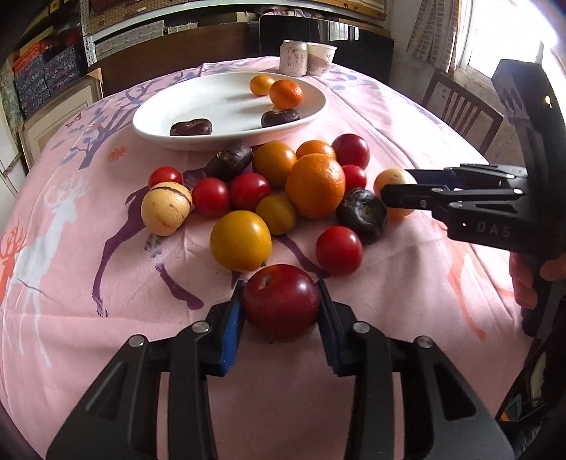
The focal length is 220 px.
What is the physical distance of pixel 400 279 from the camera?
0.134m

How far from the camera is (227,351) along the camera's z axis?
0.232ft

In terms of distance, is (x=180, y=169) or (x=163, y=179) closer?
(x=163, y=179)

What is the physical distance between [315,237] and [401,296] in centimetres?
7.5

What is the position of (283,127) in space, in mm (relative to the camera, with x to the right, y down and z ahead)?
(3, -94, 179)

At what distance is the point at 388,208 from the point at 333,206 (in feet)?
0.173

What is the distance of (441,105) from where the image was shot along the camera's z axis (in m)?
0.633

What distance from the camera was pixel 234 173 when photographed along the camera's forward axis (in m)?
0.160

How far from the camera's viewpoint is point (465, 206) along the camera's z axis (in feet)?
0.266

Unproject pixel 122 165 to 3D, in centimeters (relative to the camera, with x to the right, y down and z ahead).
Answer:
(-18.7, -8.0, 19.9)

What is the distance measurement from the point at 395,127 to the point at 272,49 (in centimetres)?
101.1

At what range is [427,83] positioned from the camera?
3.135 ft

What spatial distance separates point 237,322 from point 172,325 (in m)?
0.053

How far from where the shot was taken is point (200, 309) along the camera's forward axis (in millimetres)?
122

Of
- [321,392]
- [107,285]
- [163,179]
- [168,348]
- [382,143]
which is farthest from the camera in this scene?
[382,143]

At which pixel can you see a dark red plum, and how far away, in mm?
(281, 303), 95 mm

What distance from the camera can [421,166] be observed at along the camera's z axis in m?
0.221
